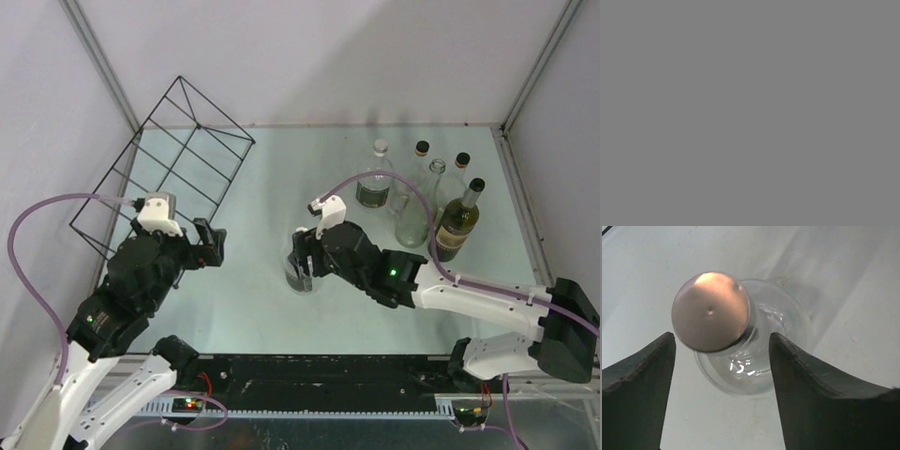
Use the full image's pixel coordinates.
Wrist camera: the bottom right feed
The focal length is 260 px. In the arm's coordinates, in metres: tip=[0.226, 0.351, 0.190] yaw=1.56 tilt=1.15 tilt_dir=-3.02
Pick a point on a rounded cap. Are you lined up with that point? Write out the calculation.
Rounded cap: pixel (711, 311)
Going straight down, the gripper lands at: (720, 338)
Offset right in the picture ≈ 0.012 m (measured in the arm's xy plane; from this camera angle, the point appears left of the landing spot)
Offset up in the picture ≈ 0.003 m
Picture right, in the arm's axes = (cos(yaw), sin(yaw)) = (cos(1.56), sin(1.56)) = (0.011, 1.000)
Picture up, in the arm's axes = (-sin(yaw), cos(yaw)) = (-1.000, 0.011)
Move = offset right * picture right + offset up * picture up = 0.012 * (0.011, 1.000) + 0.003 * (-1.000, 0.011) = (-0.003, 0.012) m
Target = tip + move = (0.226, 0.351) + (-0.003, 0.012) = (0.223, 0.363) m
Distance to move = sqrt((-0.003)^2 + 0.012^2) = 0.012 m
Lined up (within 0.02 m)? 0.012 < 0.02, so yes
